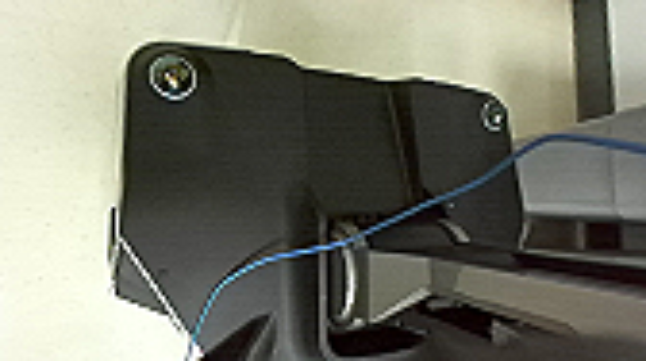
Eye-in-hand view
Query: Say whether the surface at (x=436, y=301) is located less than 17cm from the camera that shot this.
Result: No
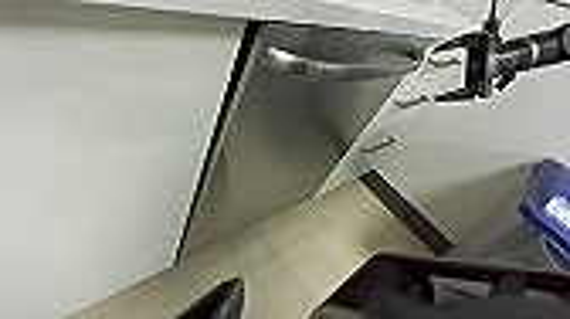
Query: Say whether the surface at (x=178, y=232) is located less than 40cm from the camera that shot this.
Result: No
